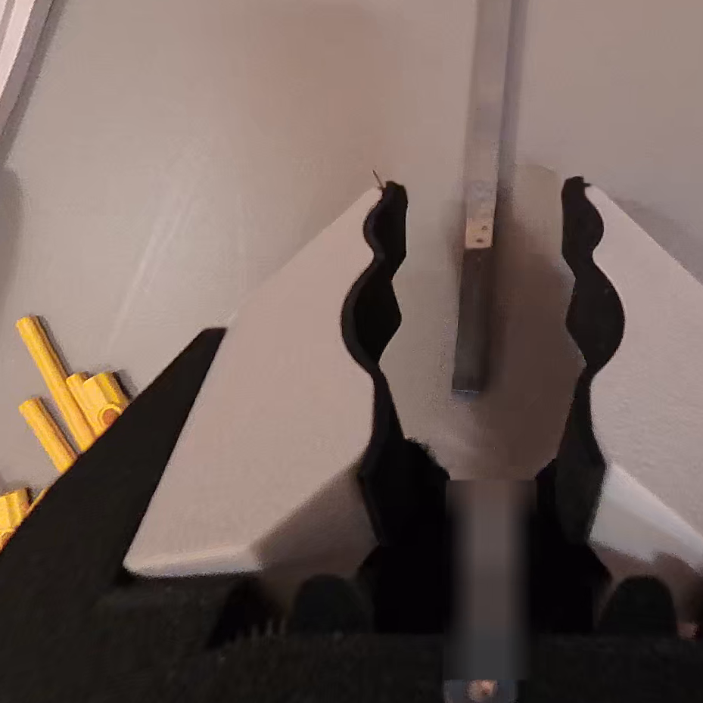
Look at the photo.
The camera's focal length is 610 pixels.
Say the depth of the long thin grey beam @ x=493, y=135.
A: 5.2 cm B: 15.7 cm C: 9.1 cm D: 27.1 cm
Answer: B
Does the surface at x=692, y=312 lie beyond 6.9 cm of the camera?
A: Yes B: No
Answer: A
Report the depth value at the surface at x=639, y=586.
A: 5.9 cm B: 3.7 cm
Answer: A
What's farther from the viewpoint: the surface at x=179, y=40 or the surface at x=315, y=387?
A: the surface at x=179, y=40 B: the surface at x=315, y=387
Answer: A
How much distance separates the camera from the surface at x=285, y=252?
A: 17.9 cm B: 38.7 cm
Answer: A
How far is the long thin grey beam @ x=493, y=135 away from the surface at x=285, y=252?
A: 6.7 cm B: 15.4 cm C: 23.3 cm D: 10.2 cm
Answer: A
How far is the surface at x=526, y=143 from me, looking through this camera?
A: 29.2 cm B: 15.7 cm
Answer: B
